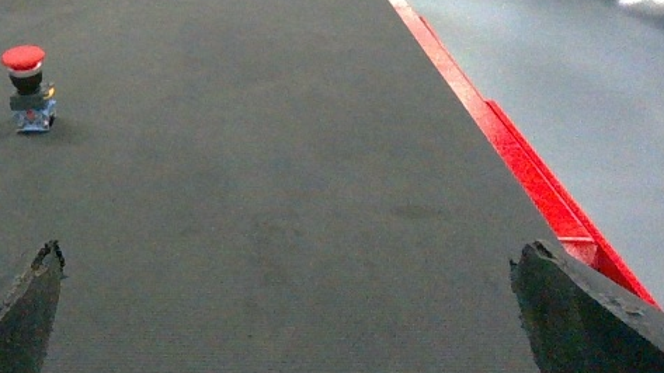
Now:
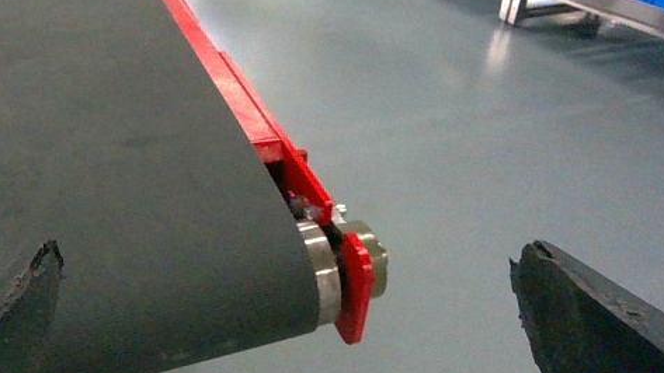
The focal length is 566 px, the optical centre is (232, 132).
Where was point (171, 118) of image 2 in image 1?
[444, 183]
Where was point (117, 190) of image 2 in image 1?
[393, 274]
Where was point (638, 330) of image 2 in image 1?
on the gripper
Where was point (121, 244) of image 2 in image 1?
[412, 360]
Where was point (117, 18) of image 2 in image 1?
[356, 42]
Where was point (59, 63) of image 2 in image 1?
[301, 90]
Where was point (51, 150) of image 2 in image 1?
[308, 203]
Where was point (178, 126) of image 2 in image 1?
[455, 197]
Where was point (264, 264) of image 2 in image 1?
out of view
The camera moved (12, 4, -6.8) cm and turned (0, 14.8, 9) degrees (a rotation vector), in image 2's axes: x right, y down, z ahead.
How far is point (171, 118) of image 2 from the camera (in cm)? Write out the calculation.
In image 1: (444, 183)
Lens distortion: small
Corrected for the turn = (444, 183) rotated by (0, -14.8, -9) degrees = (294, 159)
Disparity in x = 294 - 171 = 123 px
Pixels from centre = 294 - 232 = 62 px
Depth = (focal length · move right - pixels from centre · move ahead) / disparity = (566 · 12 - 62 · (-6.8)) / 123 = (6792 - (-421.6)) / 123 = 7213.6 / 123 = 58.6 cm
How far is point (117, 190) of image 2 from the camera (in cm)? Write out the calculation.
In image 1: (393, 274)
Lens distortion: small
Corrected for the turn = (393, 274) rotated by (0, -14.8, -9) degrees = (262, 253)
Disparity in x = 262 - 117 = 145 px
Pixels from centre = 262 - 232 = 30 px
Depth = (focal length · move right - pixels from centre · move ahead) / disparity = (566 · 12 - 30 · (-6.8)) / 145 = (6792 - (-204)) / 145 = 6996 / 145 = 48.2 cm
